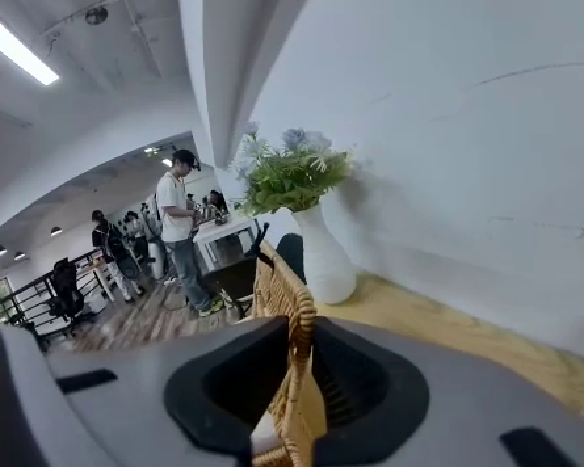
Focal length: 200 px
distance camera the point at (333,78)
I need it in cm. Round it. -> 29 centimeters
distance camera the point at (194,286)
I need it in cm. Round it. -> 181 centimeters
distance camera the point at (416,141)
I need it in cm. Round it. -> 21 centimeters
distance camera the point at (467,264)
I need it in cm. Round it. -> 21 centimeters
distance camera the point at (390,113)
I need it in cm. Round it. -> 23 centimeters
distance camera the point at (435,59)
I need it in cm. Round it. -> 14 centimeters
